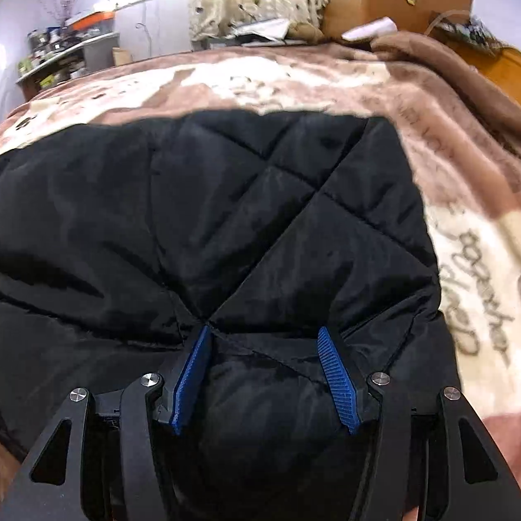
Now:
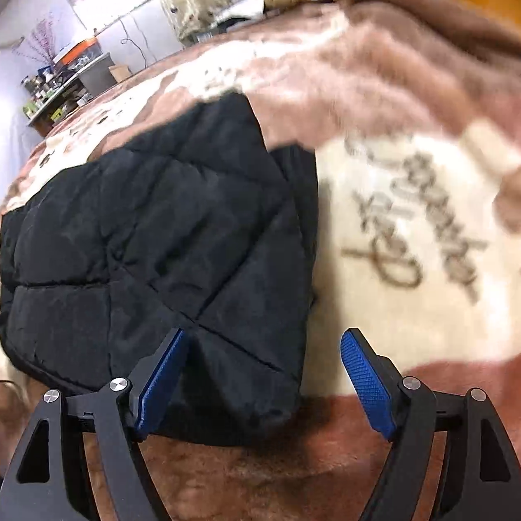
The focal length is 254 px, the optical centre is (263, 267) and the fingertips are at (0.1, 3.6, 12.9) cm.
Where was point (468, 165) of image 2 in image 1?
[503, 248]
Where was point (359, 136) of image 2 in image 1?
[427, 201]
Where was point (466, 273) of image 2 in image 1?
[502, 342]
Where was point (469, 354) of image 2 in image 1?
[505, 407]
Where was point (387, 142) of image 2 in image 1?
[447, 213]
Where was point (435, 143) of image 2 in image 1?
[480, 222]
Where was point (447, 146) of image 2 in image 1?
[488, 228]
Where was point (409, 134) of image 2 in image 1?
[462, 210]
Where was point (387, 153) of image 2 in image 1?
[448, 224]
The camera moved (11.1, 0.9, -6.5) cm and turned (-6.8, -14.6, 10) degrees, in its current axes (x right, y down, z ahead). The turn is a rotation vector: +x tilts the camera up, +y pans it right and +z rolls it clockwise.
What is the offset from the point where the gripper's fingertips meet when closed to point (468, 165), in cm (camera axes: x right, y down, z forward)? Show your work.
In image 1: (503, 248)
Lens distortion: too large to triangulate
Depth by eye ≈ 18.1 cm
Right of the camera ≈ 21.2 cm
Down from the camera ≈ -10.5 cm
From the fingertips = (right, down, depth) - fingertips = (21.2, -10.5, 18.1) - (0.1, 3.6, 12.9) = (21.1, -14.1, 5.2) cm
Would the fingertips close on that exact spot? no
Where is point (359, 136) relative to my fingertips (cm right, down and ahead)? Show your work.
In image 1: (427, 201)
Lens distortion: too large to triangulate
Depth by eye ≈ 23.5 cm
Right of the camera ≈ 10.5 cm
Down from the camera ≈ -14.2 cm
From the fingertips = (right, down, depth) - fingertips = (10.5, -14.2, 23.5) - (0.1, 3.6, 12.9) = (10.4, -17.8, 10.6) cm
Would the fingertips close on that exact spot? no
